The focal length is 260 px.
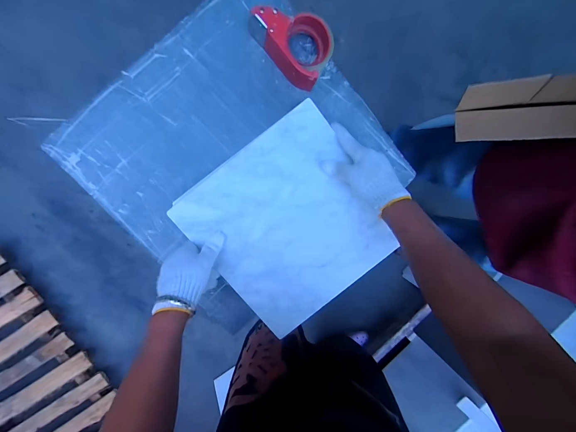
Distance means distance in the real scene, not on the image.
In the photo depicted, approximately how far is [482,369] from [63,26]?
5.256ft

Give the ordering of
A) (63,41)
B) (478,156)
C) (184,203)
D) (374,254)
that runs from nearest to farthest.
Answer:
(184,203) < (374,254) < (478,156) < (63,41)

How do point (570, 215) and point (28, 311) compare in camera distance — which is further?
point (28, 311)

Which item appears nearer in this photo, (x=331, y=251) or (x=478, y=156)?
(x=331, y=251)

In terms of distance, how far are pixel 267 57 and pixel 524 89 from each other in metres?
0.421

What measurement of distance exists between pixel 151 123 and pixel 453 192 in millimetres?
744

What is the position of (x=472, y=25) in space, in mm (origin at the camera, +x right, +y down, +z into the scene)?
(662, -684, 932)

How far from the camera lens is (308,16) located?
1.410 ft

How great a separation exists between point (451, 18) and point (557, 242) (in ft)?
3.066

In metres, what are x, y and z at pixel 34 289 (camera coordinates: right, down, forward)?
(-1.016, 0.296, 1.043)

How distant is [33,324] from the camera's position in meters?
1.048

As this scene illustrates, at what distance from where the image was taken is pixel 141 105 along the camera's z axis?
0.470 metres

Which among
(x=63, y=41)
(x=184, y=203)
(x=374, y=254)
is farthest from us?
(x=63, y=41)

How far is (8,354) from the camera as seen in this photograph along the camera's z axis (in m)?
1.040

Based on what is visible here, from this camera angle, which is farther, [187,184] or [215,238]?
[187,184]

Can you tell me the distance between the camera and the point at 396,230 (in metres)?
0.371

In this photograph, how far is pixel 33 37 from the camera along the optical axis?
1009 millimetres

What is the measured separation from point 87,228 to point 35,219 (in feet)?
0.697

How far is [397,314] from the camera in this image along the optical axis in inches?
45.88

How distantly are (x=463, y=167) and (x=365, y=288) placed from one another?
81.2 centimetres

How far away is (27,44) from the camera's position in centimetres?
100.6

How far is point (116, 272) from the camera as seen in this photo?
1189 mm

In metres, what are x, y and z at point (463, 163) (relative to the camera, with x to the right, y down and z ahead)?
(0.443, -0.134, 0.658)
